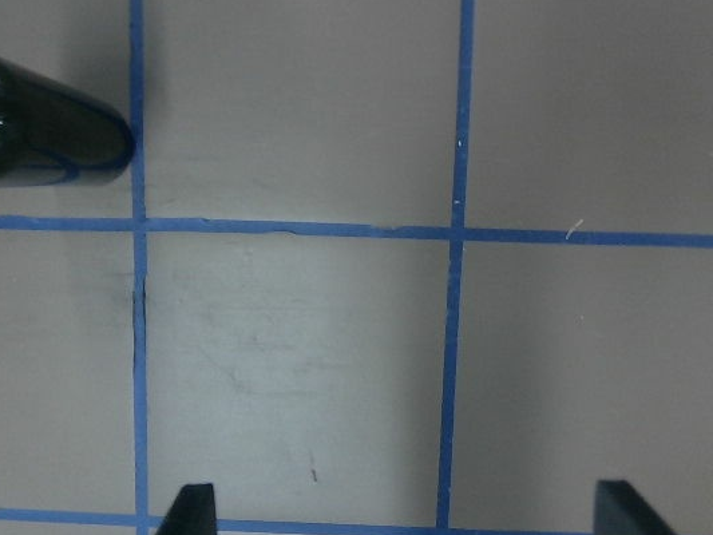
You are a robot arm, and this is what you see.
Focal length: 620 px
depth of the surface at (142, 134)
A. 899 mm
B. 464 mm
B
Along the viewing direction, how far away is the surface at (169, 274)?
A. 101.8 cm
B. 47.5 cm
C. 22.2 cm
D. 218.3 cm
B
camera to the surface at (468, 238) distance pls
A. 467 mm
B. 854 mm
A
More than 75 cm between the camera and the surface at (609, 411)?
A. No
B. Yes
A
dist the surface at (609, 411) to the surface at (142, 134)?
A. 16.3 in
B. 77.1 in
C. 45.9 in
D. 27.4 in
A
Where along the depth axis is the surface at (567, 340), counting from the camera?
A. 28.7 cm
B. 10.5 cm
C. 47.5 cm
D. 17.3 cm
C
